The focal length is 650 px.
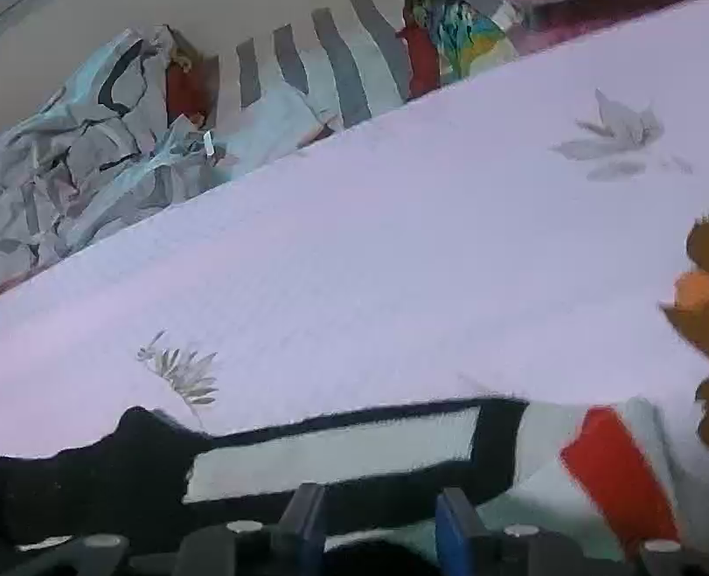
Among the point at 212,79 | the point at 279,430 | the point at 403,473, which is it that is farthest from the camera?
the point at 212,79

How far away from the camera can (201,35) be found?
58.85 inches

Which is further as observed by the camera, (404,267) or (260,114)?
(260,114)

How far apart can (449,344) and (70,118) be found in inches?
45.17

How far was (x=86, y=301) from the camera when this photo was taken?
1.163ft

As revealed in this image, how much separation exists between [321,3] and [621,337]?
1490mm

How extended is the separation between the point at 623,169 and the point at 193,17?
1.45 metres

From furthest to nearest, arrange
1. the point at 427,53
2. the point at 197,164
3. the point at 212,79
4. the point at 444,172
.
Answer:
the point at 212,79
the point at 427,53
the point at 197,164
the point at 444,172

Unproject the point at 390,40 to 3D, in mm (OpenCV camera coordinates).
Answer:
(65, -477, 1180)

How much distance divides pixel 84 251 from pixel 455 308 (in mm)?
271

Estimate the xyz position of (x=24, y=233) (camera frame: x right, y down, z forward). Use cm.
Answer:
(-59.5, -10.9, 105.9)

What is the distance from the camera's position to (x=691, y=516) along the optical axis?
0.15 m

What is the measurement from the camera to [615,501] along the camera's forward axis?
6.01 inches

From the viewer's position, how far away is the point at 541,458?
0.577 ft

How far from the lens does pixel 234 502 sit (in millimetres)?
214

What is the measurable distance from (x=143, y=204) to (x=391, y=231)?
24.42 inches

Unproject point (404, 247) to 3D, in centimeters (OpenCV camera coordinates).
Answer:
(2.1, -1.8, 28.0)

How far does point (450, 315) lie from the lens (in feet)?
0.79

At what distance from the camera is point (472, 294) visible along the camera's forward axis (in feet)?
0.81

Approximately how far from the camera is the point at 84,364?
0.31 m

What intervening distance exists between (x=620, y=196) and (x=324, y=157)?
167 millimetres

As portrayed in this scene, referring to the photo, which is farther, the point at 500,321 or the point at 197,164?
the point at 197,164

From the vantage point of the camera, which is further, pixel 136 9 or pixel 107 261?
pixel 136 9
